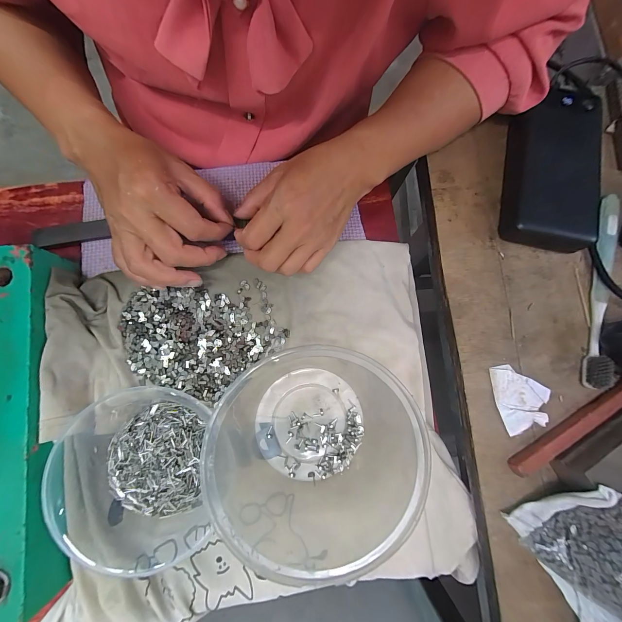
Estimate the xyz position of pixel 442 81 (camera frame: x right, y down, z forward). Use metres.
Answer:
(0.106, -0.185, 0.220)

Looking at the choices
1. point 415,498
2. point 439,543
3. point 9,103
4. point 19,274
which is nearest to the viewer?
point 415,498

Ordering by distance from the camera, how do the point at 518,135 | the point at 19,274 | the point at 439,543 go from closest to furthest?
the point at 19,274 → the point at 439,543 → the point at 518,135

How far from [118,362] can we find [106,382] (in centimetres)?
2.3

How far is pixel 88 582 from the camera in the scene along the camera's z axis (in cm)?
20.8

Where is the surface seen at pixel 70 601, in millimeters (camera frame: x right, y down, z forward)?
(-183, 221, 207)

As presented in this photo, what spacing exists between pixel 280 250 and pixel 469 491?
259mm

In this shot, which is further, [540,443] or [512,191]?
[512,191]

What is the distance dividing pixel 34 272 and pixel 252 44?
0.235m

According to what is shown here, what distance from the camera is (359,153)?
0.223 metres

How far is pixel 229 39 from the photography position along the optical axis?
20.0 centimetres

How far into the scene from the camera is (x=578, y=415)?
226 mm

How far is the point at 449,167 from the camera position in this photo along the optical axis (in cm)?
27.0

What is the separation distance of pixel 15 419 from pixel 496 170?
450mm

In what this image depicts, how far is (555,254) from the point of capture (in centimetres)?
25.7

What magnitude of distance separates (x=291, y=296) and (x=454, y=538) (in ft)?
0.829

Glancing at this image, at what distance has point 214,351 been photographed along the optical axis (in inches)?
9.46

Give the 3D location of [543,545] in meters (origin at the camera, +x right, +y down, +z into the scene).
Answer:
(0.171, 0.172, 0.201)

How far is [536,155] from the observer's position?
0.252 m

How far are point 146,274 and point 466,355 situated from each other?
0.880ft

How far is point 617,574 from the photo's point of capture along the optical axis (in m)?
0.170

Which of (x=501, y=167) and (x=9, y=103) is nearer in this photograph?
(x=501, y=167)

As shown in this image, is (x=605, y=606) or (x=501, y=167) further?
(x=501, y=167)
